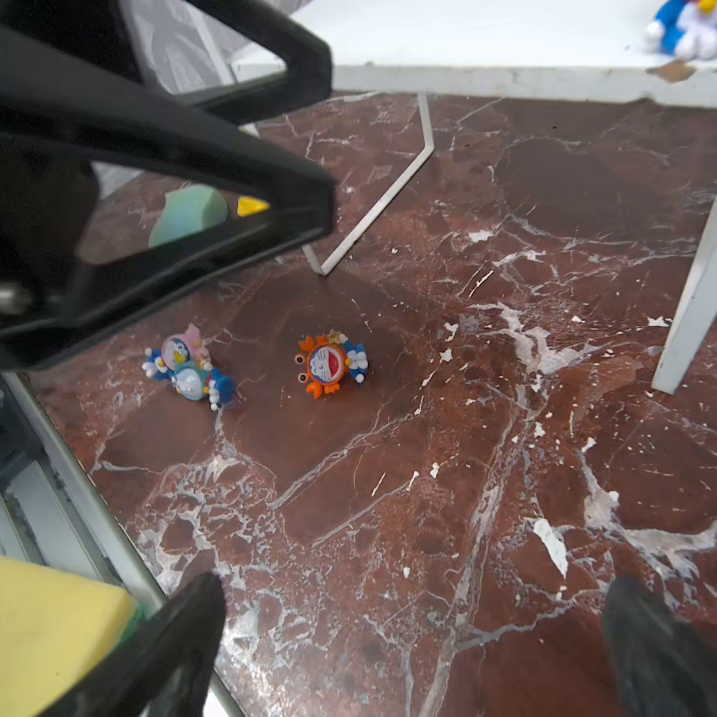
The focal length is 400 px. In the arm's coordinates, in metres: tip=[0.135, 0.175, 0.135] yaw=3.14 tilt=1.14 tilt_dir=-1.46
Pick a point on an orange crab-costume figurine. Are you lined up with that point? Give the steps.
Orange crab-costume figurine: pixel (329, 357)
Spot straight below the gripper: (468, 644)
Gap right in the image ≈ -0.079 m
Gap up in the image ≈ 0.159 m
Image right, in the arm's axes = (cos(yaw), sin(yaw)) = (cos(3.14), sin(3.14)) = (-1.000, 0.002)
Image up, in the arm's axes = (-sin(yaw), cos(yaw)) = (-0.002, -1.000)
Move = gap right × image right + gap up × image up = -0.079 × (-1.000, 0.002) + 0.159 × (-0.002, -1.000) = (0.079, -0.159) m
New position = tip + move = (0.135, 0.175) + (0.079, -0.159) = (0.214, 0.016) m
Distance to move = √(0.079² + (-0.159)²) = 0.178 m
Lined up (within 0.02 m)? 0.178 ≥ 0.02, so no
